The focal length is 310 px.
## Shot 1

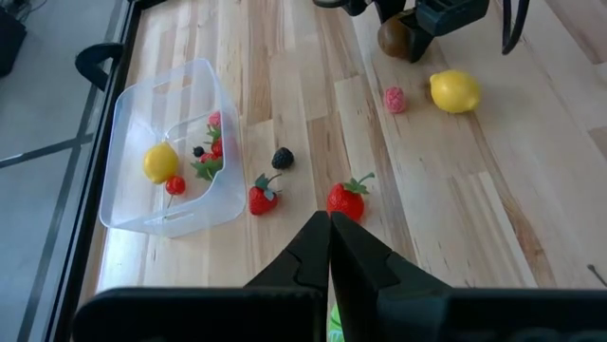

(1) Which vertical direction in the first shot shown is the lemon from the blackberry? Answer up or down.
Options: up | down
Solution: up
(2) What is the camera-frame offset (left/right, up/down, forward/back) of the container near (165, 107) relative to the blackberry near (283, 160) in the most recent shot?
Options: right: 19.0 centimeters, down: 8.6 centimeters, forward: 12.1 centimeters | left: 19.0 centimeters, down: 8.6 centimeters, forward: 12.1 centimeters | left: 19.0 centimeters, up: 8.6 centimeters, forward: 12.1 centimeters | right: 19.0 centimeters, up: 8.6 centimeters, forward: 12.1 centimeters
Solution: left: 19.0 centimeters, up: 8.6 centimeters, forward: 12.1 centimeters
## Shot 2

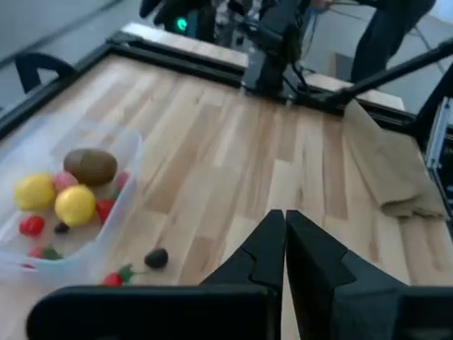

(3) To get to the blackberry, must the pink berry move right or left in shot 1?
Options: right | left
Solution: left
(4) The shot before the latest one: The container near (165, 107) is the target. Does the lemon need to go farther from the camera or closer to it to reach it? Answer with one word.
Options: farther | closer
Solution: farther
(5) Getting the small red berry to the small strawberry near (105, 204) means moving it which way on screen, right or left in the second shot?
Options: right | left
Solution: right
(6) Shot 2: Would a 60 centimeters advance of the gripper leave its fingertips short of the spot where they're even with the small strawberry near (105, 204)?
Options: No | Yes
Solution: No
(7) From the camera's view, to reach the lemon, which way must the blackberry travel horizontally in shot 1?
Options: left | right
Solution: right
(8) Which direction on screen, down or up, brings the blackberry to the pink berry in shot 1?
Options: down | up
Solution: up
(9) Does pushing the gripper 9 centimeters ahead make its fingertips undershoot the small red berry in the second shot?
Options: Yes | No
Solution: Yes
